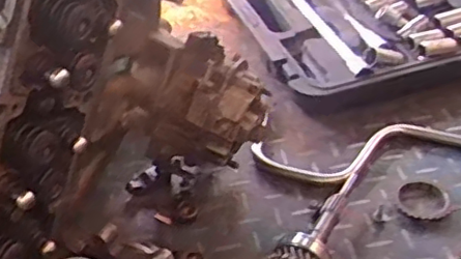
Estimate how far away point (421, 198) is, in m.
0.615
